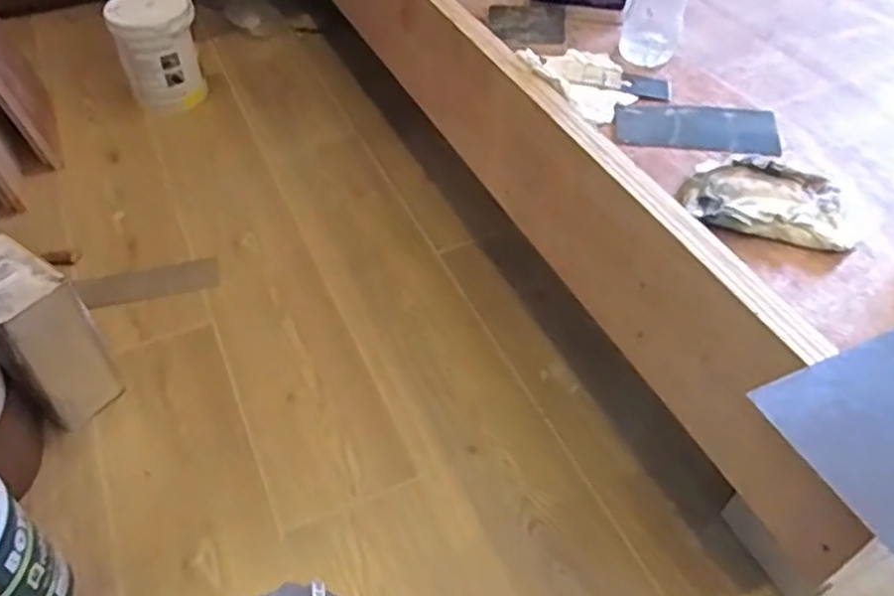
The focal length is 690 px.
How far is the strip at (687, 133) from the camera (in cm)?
85.7
